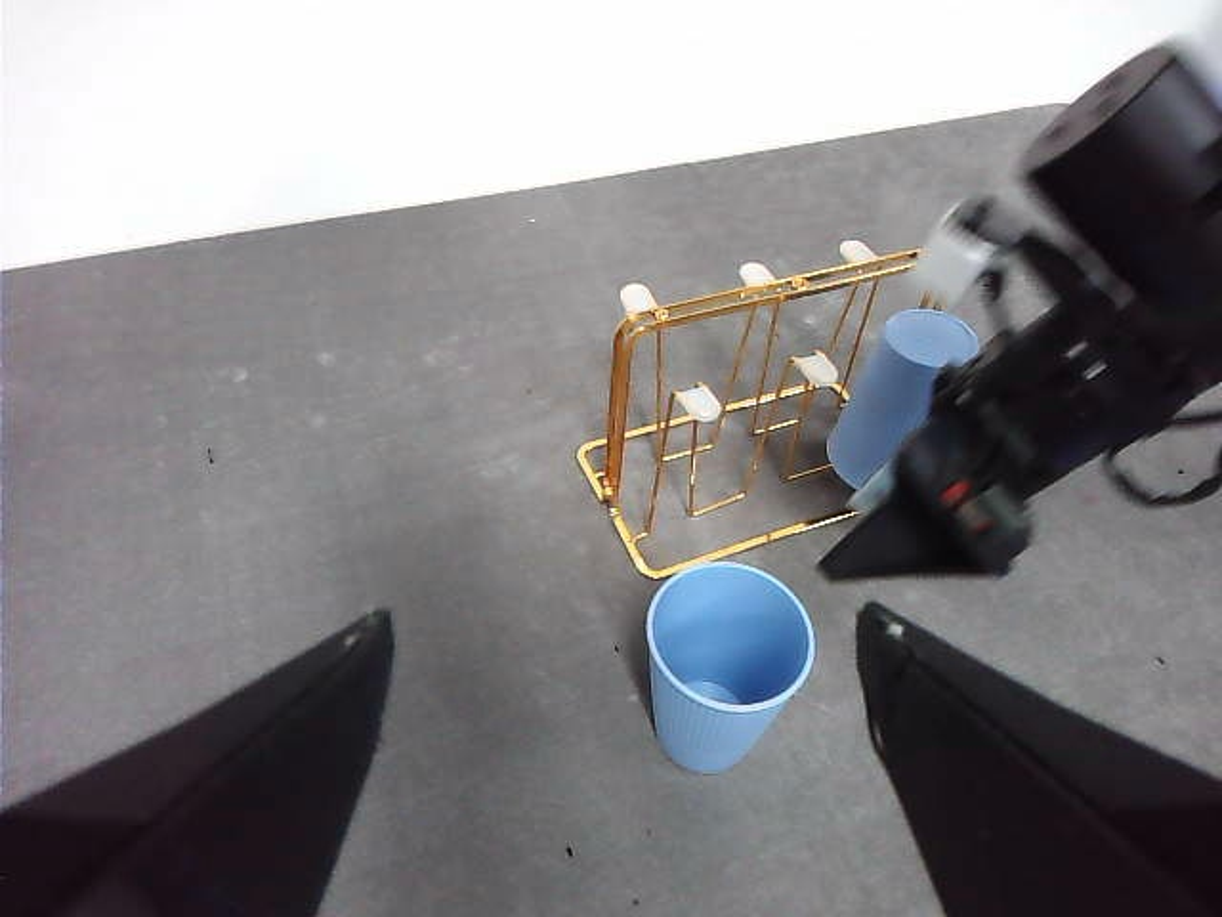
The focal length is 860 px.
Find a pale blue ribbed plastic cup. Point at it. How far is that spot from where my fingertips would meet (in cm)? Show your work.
Where the fingertips would meet: at (624, 634), depth ≈ 13.3 cm
Pale blue ribbed plastic cup: at (728, 629), depth ≈ 48.9 cm
Forward = object depth - fingertip depth = 48.9 - 13.3 = 35.6 cm
Right of the fingertips ≈ 5.8 cm
Down from the fingertips ≈ 6.9 cm
Distance = √(forward² + right² + down²) = √(35.6² + 5.8² + 6.9²) = 36.7 cm
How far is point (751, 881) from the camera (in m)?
0.46
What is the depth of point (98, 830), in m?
0.07
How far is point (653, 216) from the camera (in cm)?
88.7
